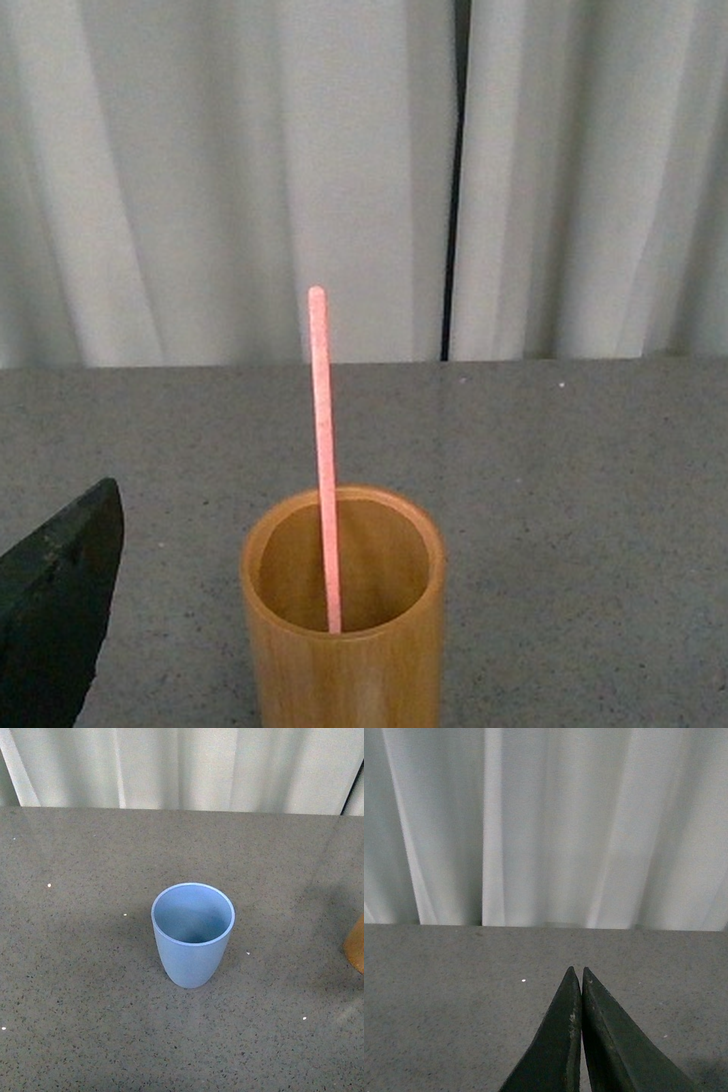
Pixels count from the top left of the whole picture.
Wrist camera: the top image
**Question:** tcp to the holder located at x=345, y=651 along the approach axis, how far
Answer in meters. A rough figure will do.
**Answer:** 0.09 m ahead.

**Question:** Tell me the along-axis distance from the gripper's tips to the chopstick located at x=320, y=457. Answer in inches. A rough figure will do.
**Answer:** About 7 in along the axis.

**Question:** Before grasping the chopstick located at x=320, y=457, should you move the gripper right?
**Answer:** No.

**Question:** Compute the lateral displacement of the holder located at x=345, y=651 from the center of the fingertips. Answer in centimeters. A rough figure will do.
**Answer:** Roughly 1 cm to the left.

